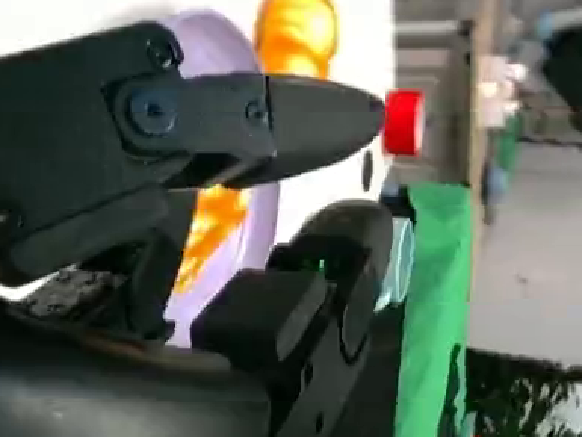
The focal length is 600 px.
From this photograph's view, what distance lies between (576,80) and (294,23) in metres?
2.289

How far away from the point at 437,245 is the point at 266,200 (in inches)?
28.00

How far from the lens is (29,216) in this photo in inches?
2.76

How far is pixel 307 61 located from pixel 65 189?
37.1cm

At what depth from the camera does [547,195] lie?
2.728 meters

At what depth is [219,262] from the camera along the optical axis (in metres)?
0.382

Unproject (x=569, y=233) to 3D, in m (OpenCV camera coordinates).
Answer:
(1.176, 0.066, 2.532)

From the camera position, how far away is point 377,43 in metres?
0.769

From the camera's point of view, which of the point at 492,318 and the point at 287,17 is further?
the point at 492,318

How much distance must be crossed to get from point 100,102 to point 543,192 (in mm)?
2923

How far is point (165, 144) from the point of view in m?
0.079

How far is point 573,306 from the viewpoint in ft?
7.800

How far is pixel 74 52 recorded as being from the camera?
0.074 metres

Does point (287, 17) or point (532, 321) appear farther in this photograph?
point (532, 321)

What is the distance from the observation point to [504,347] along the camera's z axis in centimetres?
259.3

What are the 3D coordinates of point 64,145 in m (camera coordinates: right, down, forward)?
(-0.028, -0.009, 0.073)

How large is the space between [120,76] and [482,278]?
2.491m

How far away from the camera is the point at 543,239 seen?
2.523 meters

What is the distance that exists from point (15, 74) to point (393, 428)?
0.827m

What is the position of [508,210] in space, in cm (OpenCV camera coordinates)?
(96.7, -3.1, 267.0)
